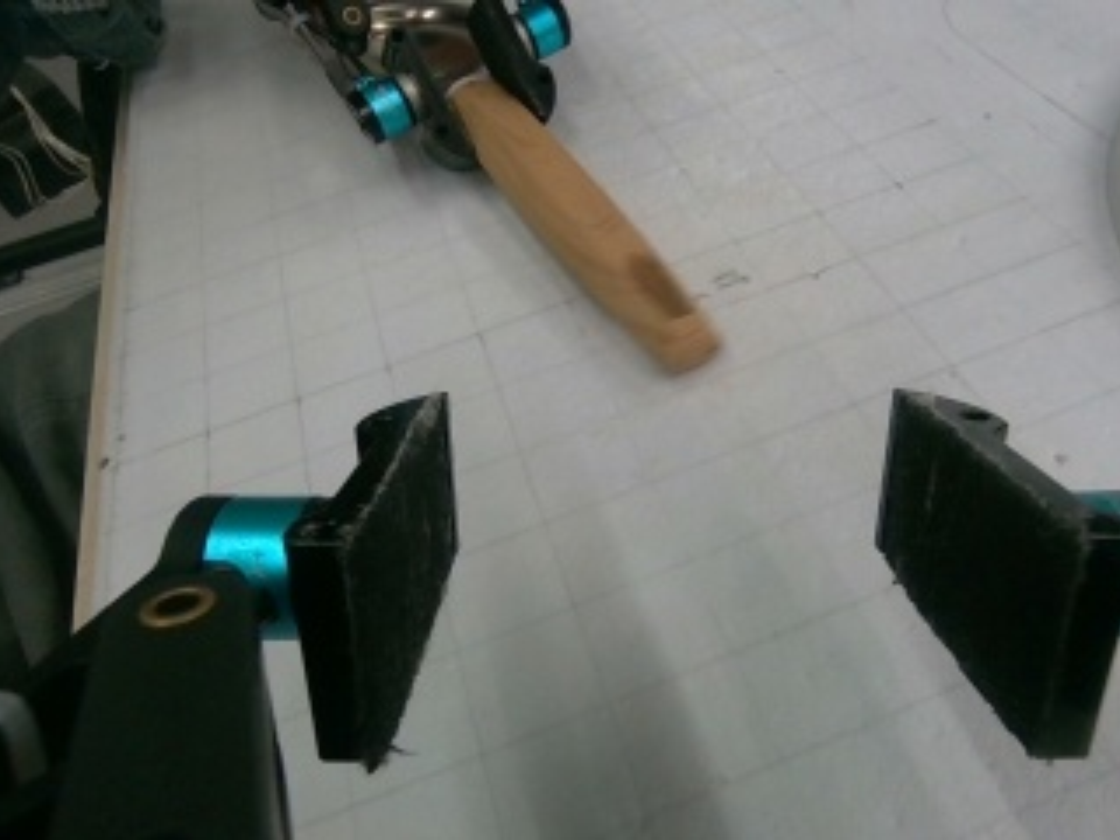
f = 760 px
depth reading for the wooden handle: 19.0 centimetres.
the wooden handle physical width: 1.9 centimetres.
